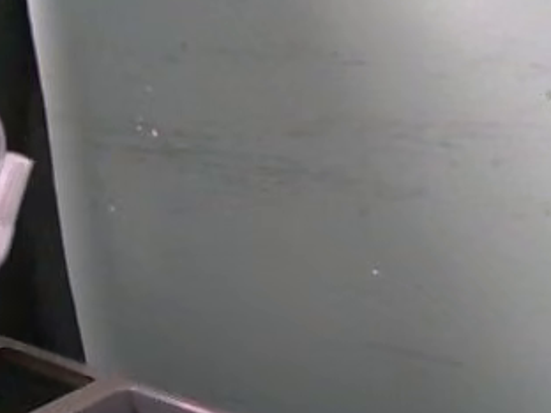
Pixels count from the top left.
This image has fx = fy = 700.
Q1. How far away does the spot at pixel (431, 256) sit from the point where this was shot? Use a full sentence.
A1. The estimated depth of the spot at pixel (431, 256) from the camera is 74.5cm.

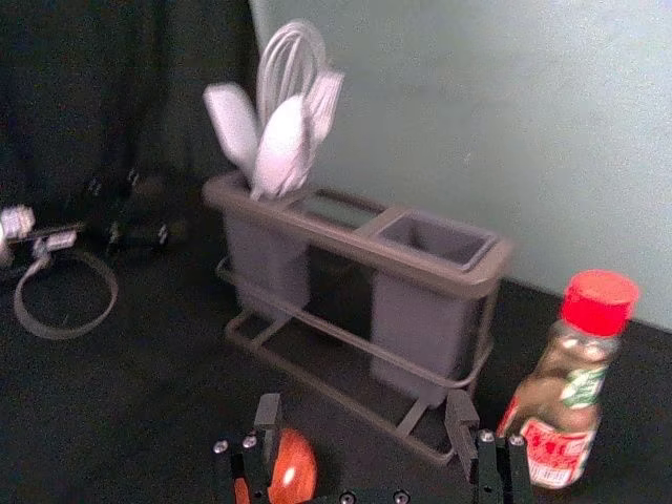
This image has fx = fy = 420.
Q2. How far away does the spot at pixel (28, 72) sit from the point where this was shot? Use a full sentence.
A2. The estimated depth of the spot at pixel (28, 72) from the camera is 67.6cm.

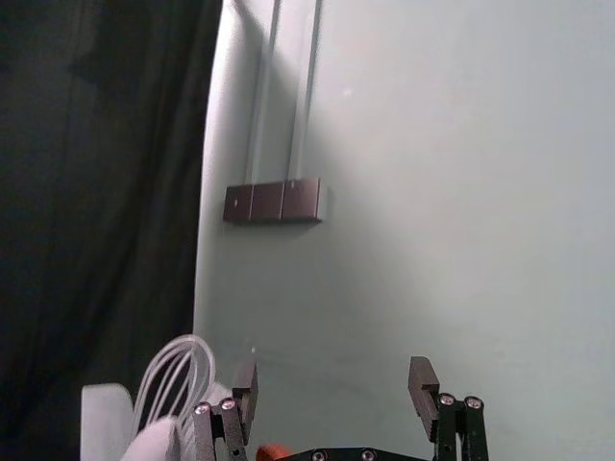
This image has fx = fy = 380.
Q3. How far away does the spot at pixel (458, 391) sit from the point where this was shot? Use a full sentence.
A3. The estimated depth of the spot at pixel (458, 391) from the camera is 62.0cm.

